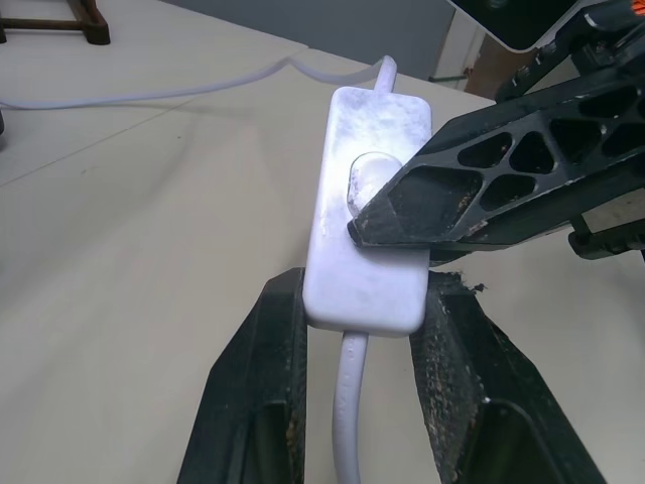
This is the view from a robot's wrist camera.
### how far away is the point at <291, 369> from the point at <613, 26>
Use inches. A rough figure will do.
~5 in

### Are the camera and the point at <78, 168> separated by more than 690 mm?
no

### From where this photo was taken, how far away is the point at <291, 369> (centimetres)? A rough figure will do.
Somewhere near 6 cm.

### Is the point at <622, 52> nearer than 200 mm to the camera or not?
yes

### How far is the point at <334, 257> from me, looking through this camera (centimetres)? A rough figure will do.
Close to 8 cm.

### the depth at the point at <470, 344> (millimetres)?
66 mm.

